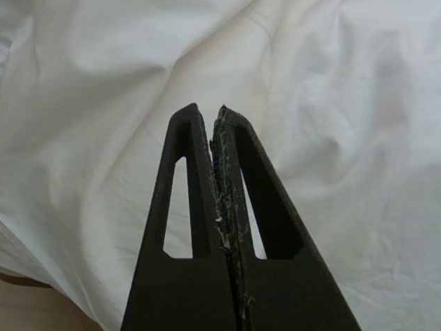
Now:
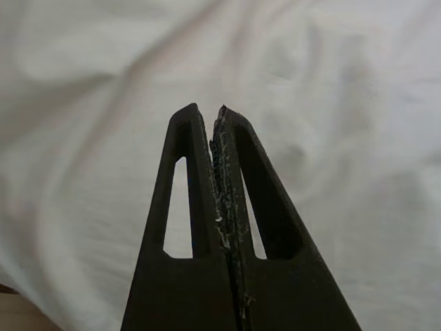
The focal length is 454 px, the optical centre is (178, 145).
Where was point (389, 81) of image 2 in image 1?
[424, 75]
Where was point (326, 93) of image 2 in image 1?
[360, 87]
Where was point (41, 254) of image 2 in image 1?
[84, 244]
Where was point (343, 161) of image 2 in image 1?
[379, 153]
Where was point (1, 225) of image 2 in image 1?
[38, 217]
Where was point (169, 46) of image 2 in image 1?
[214, 40]
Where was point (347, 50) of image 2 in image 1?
[381, 46]
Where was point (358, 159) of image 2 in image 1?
[394, 151]
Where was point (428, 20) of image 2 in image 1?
out of view
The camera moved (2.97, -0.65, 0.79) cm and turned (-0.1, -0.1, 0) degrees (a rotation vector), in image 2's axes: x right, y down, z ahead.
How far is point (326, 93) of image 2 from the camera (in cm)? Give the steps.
Match in image 1: (360, 87)
Lens distortion: small
Corrected for the turn = (360, 87) rotated by (0.1, 0.1, 0) degrees = (361, 86)
Disparity in x = 361 - 326 = 35 px
Pixels from centre = 361 - 178 = 183 px
Depth = (focal length * move right - pixels from centre * move ahead) / disparity = (454 * 2.97 - 183 * 0.79) / 35 = (1348.38 - 144.57) / 35 = 1203.81 / 35 = 34.4 cm
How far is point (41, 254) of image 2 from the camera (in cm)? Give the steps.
Match in image 1: (84, 244)
Lens distortion: small
Corrected for the turn = (84, 244) rotated by (0.1, 0.1, 0) degrees = (85, 243)
Disparity in x = 85 - 41 = 44 px
Pixels from centre = 85 - 178 = -93 px
Depth = (focal length * move right - pixels from centre * move ahead) / disparity = (454 * 2.97 - (-93) * 0.79) / 44 = (1348.38 - (-73.47)) / 44 = 1421.85 / 44 = 32.3 cm
